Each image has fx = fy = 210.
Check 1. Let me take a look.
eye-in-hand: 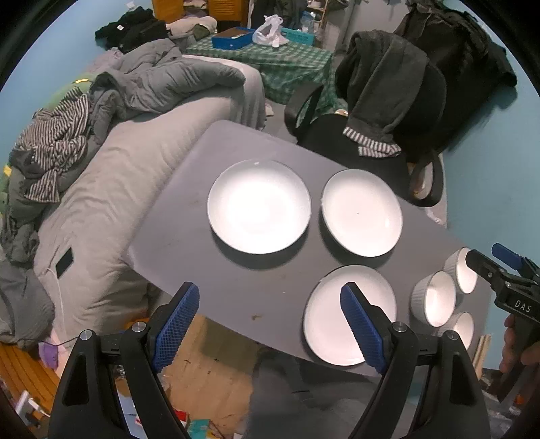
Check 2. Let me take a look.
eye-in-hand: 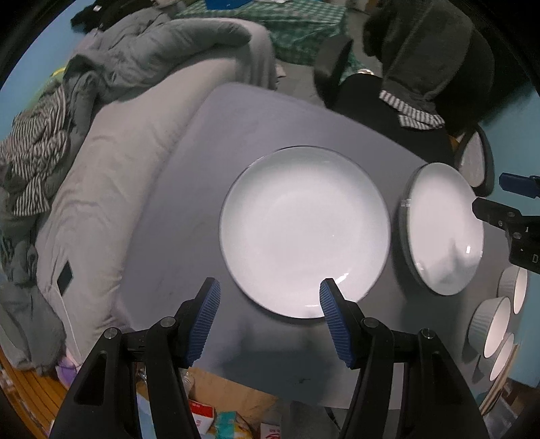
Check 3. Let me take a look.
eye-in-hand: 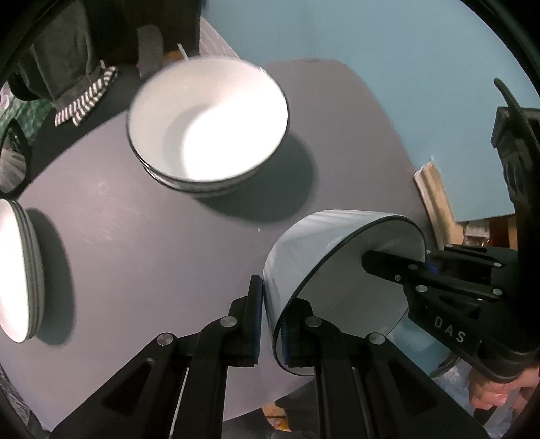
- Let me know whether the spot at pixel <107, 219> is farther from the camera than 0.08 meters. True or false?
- True
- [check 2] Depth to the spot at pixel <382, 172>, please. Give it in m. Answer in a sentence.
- Its depth is about 0.233 meters.
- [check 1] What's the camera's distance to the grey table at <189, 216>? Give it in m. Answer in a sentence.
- I'd estimate 0.355 meters.
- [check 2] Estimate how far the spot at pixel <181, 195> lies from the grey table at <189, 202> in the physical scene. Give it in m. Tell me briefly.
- Roughly 0.015 meters in a straight line.
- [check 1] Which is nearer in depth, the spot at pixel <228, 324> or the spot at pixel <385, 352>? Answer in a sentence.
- That would be the spot at pixel <385, 352>.
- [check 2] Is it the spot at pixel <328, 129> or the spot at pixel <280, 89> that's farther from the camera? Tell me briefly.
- Looks like the spot at pixel <280, 89>.
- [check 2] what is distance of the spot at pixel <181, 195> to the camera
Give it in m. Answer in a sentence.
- The camera is 0.229 meters from the spot at pixel <181, 195>.
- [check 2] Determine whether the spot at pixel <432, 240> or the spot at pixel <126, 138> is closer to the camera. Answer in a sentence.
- It looks like the spot at pixel <432, 240> is nearer.
